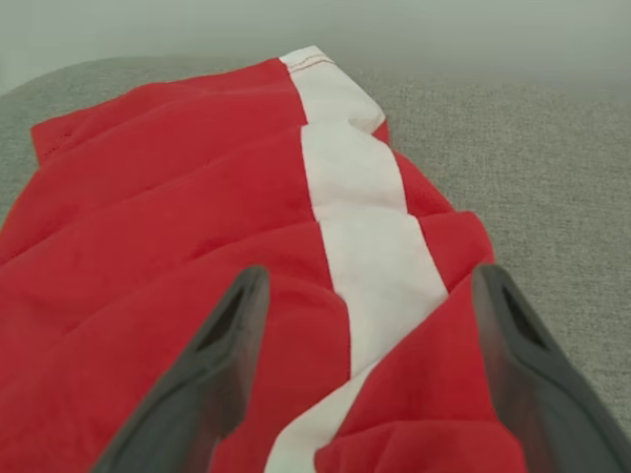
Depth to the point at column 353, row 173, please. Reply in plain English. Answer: Looks like 0.183 m.
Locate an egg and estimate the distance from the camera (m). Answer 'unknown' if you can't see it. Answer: unknown
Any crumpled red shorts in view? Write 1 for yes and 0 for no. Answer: 1
